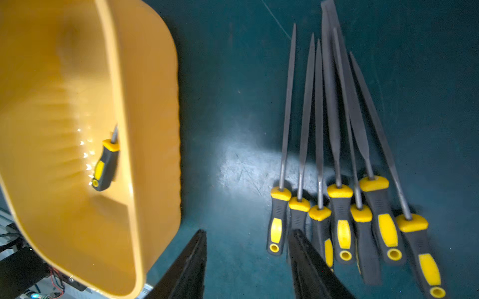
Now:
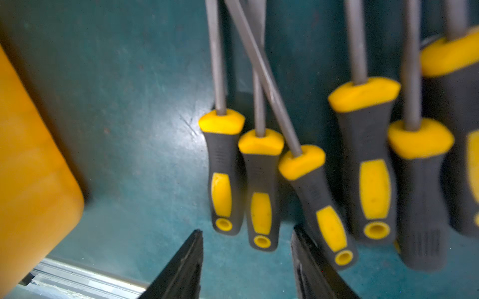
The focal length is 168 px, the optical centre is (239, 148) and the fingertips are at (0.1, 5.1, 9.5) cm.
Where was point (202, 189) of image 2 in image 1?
[257, 225]
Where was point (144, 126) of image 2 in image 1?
[233, 187]
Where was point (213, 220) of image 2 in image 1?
[268, 245]
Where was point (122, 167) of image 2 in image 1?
[211, 206]
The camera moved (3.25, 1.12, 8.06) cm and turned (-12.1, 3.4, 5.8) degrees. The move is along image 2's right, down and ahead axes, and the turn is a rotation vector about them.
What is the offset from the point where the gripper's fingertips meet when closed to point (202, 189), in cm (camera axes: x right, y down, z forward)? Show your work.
In image 1: (257, 225)
Lens distortion: small
Corrected for the turn = (257, 225) rotated by (12.1, -3.4, -5.8) degrees = (251, 184)
Parallax in x = 251 − 202 = 49 px
Pixels from centre = 251 − 239 = 12 px
Depth = (focal length × move right − pixels from centre × move ahead) / parallax = (168 × 3.25 − 12 × 8.06) / 49 = (546 − 96.72) / 49 = 449.28 / 49 = 9.2 cm
Right of the camera = (x − centre x) × depth / focal length = (202 − 239) × 9.2 / 168 = -2.0 cm
Down from the camera = (y − centre y) × depth / focal length = (189 − 148) × 9.2 / 168 = 2.2 cm
From the fingertips = (right, down, depth) − fingertips = (-2.0, 2.2, 9.2) − (0.1, 5.1, 9.5) = (-2.1, -2.9, -0.3) cm
Would the fingertips close on that exact spot? no
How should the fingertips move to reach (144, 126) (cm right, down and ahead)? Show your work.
In image 1: (233, 187)
Lens distortion: small
Corrected for the turn = (233, 187) rotated by (12.1, -3.4, -5.8) degrees = (225, 152)
Parallax in x = 225 − 144 = 81 px
Pixels from centre = 225 − 239 = -14 px
Depth = (focal length × move right − pixels from centre × move ahead) / parallax = (168 × 3.25 − (-14) × 8.06) / 81 = (546 − (-112.84)) / 81 = 658.84 / 81 = 8.1 cm
Right of the camera = (x − centre x) × depth / focal length = (144 − 239) × 8.1 / 168 = -4.6 cm
Down from the camera = (y − centre y) × depth / focal length = (126 − 148) × 8.1 / 168 = -1.1 cm
From the fingertips = (right, down, depth) − fingertips = (-4.6, -1.1, 8.1) − (0.1, 5.1, 9.5) = (-4.7, -6.2, -1.4) cm
Would the fingertips close on that exact spot? no
